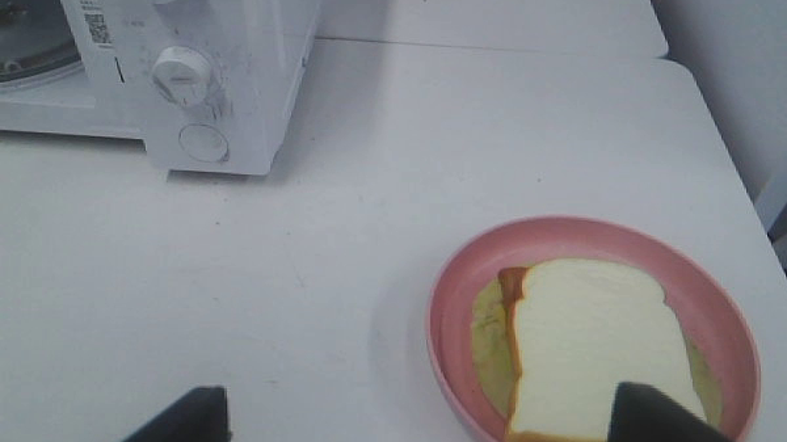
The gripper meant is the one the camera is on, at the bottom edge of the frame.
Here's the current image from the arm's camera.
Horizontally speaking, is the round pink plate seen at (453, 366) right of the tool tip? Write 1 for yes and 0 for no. 1
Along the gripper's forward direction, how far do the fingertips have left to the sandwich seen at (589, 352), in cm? 22.1cm more.
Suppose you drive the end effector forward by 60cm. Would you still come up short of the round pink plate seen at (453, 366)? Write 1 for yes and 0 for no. 0
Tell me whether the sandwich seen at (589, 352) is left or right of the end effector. The sandwich seen at (589, 352)? right.
